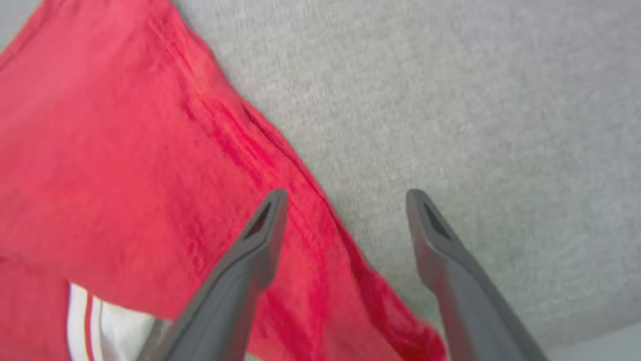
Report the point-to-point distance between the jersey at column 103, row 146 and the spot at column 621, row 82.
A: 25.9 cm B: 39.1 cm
A

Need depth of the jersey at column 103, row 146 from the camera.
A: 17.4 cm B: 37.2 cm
A

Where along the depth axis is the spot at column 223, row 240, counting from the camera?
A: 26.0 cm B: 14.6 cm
B

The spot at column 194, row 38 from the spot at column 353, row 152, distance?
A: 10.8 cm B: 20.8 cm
A

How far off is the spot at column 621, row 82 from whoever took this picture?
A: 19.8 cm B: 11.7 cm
B

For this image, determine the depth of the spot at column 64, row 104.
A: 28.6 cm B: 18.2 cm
B

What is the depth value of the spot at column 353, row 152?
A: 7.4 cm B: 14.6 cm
B

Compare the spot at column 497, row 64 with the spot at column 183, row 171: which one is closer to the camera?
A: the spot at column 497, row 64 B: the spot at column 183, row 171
A

